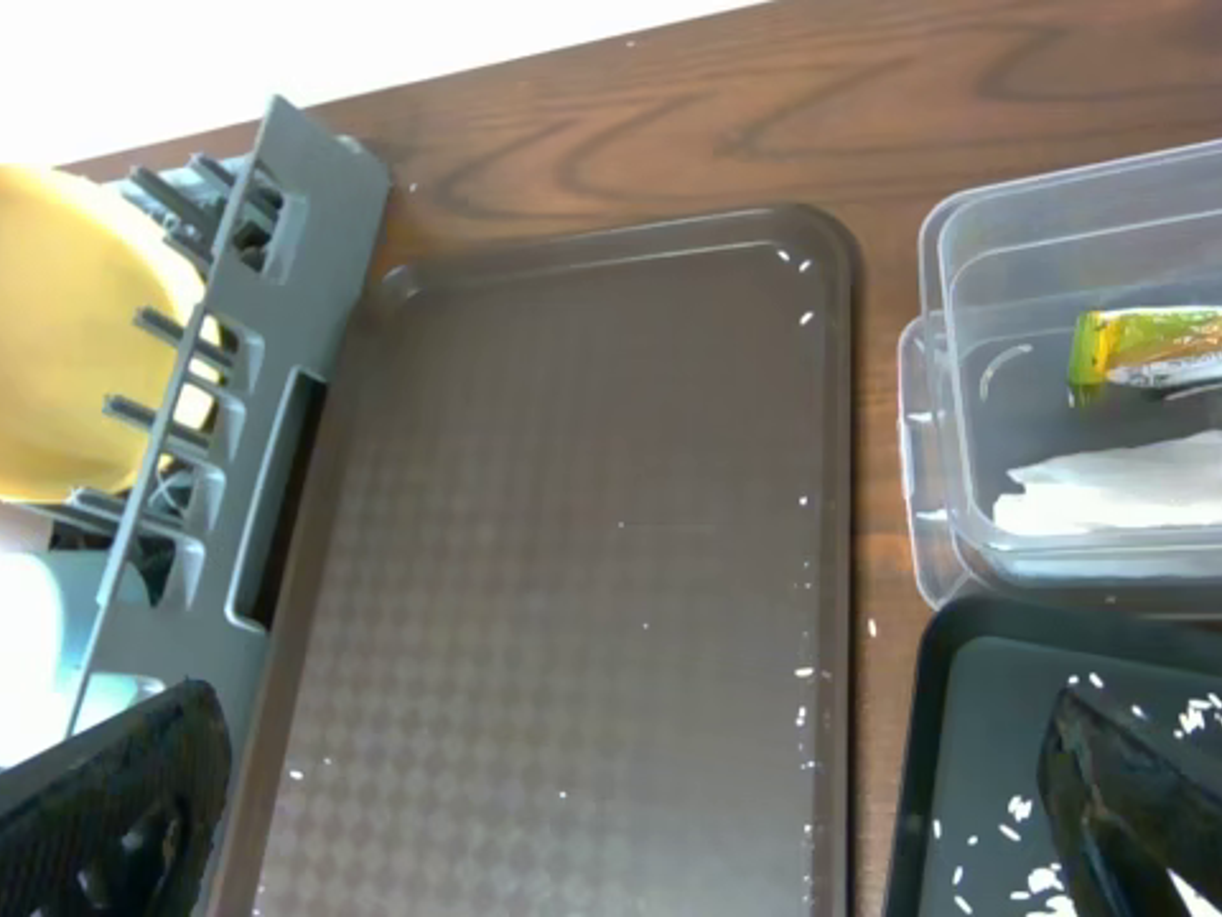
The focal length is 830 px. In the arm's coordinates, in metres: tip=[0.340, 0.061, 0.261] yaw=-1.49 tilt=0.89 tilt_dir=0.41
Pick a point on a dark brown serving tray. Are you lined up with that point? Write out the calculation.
Dark brown serving tray: at (548, 737)
Spot straight below the gripper: (882, 792)
Error right in the picture ≈ -0.146 m
Error up in the picture ≈ 0.024 m
Picture right, in the arm's axes = (cos(yaw), sin(yaw)) = (cos(-1.49), sin(-1.49)) = (0.081, -0.997)
Picture up, in the arm's axes = (-sin(yaw), cos(yaw)) = (0.997, 0.081)
Move = error right * picture right + error up * picture up = -0.146 * (0.081, -0.997) + 0.024 * (0.997, 0.081) = (0.012, 0.148) m
Target = tip + move = (0.340, 0.061) + (0.012, 0.148) = (0.352, 0.209) m
Distance to move = sqrt(0.012^2 + 0.148^2) = 0.148 m
Lined up (within 0.02 m)? 0.148 >= 0.02, so no
